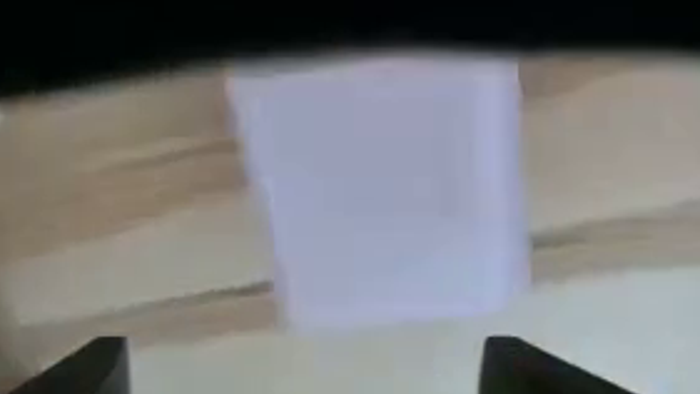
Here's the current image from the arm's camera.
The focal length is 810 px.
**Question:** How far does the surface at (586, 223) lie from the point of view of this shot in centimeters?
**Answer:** Close to 15.4 cm.

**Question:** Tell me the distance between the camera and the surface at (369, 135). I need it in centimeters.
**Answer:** Maybe 12.5 cm.

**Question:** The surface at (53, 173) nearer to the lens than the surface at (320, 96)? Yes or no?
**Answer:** no

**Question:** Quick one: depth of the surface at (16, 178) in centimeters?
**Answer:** 15.3 cm.

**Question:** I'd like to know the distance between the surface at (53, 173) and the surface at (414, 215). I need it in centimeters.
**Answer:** approx 7.1 cm

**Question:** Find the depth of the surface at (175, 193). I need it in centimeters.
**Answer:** It's roughly 15.4 cm from the lens.

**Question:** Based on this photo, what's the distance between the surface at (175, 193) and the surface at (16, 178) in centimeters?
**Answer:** About 3.2 cm, straight-line.

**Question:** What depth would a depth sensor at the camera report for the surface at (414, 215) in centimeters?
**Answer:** Maybe 13.5 cm.

